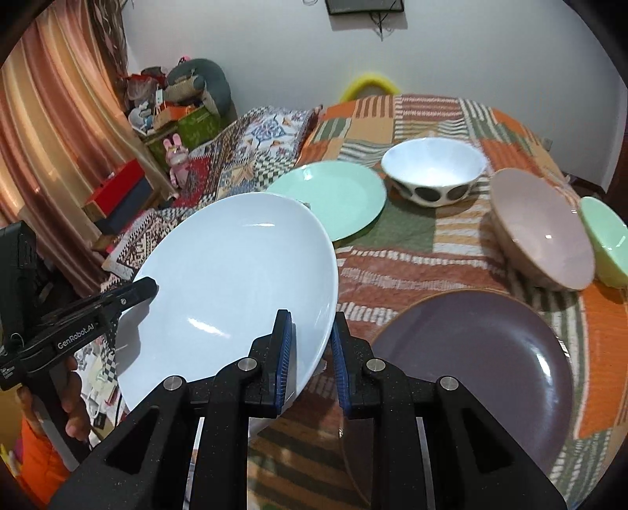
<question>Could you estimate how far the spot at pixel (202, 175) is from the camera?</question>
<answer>75.5 cm.</answer>
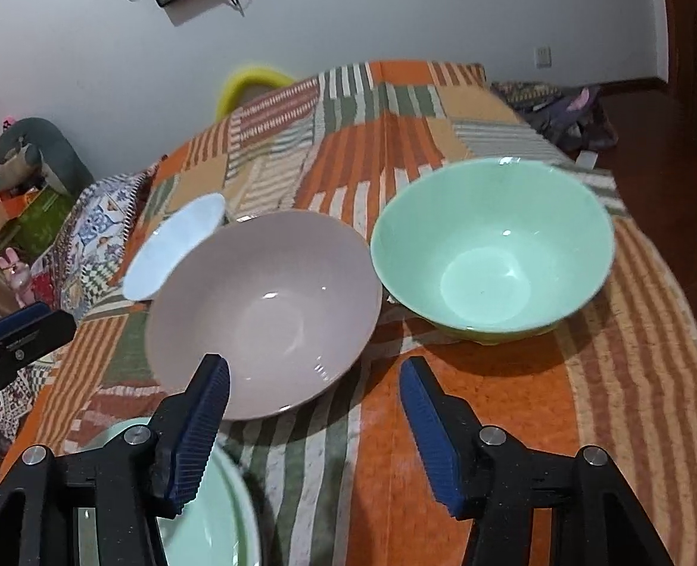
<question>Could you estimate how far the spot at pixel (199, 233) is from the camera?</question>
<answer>39.0 cm.</answer>
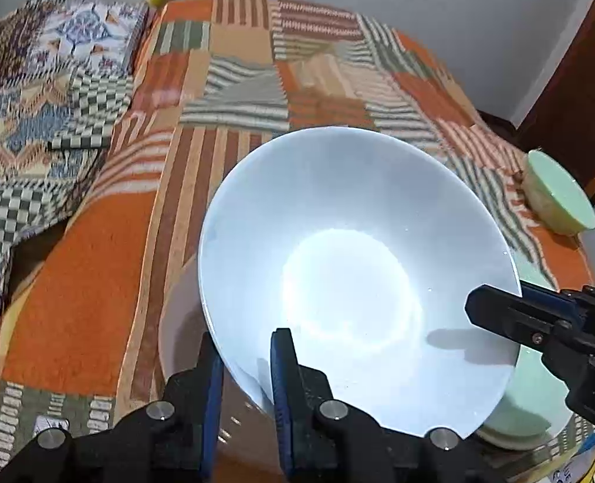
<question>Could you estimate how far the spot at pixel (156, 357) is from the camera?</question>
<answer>21.1 cm.</answer>
